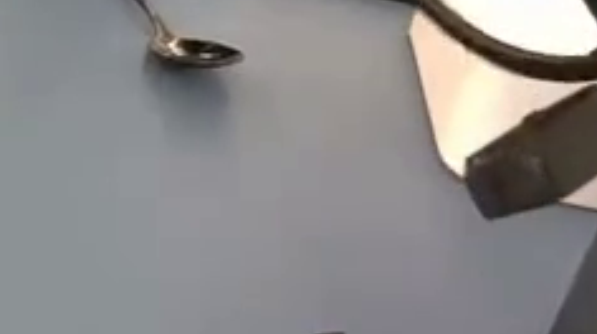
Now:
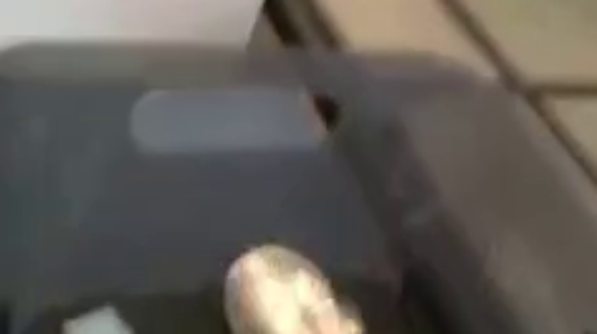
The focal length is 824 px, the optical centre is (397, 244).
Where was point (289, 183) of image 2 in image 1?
out of view
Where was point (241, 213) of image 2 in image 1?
out of view
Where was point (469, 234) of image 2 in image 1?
out of view
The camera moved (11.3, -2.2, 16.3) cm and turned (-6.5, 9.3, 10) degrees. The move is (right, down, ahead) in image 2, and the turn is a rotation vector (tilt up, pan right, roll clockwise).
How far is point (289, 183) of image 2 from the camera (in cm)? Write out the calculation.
Match in image 1: out of view, so can't triangulate
Depth ≈ 24.1 cm
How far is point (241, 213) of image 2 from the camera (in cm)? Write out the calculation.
Match in image 1: out of view, so can't triangulate
Depth ≈ 23.8 cm
